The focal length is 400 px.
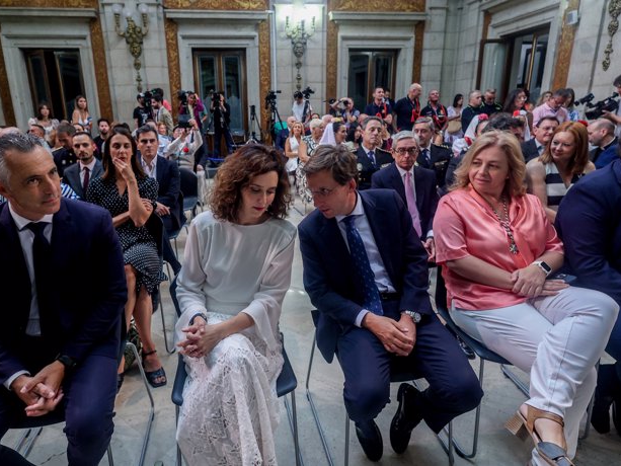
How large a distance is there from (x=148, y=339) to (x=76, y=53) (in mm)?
8544

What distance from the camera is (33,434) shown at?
1841mm

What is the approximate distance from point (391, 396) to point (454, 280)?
2.58ft

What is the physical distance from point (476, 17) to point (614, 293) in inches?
334

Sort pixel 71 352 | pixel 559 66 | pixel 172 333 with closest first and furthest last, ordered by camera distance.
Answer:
pixel 71 352, pixel 172 333, pixel 559 66

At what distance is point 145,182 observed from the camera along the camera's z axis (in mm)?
2466

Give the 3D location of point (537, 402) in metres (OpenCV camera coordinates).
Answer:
(0.77, 0.58, 1.41)

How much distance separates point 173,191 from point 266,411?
217 cm

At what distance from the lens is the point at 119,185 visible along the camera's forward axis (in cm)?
241

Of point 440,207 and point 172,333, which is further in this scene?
point 172,333

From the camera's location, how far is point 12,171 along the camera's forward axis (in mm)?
1300

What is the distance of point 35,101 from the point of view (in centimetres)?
862

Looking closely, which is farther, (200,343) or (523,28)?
(523,28)

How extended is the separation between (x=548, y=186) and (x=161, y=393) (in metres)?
2.60

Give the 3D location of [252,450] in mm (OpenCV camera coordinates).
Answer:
(-193, 724, 1337)

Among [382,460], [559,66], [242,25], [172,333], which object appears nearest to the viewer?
[382,460]

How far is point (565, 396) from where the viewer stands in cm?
140

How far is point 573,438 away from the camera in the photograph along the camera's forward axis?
1.47 metres

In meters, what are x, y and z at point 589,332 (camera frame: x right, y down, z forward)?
(0.98, 0.35, 1.46)

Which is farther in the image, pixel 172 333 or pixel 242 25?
pixel 242 25

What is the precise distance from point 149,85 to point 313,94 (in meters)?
3.56

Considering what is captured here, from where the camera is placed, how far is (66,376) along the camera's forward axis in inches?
55.6

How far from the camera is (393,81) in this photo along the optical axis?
9.58m
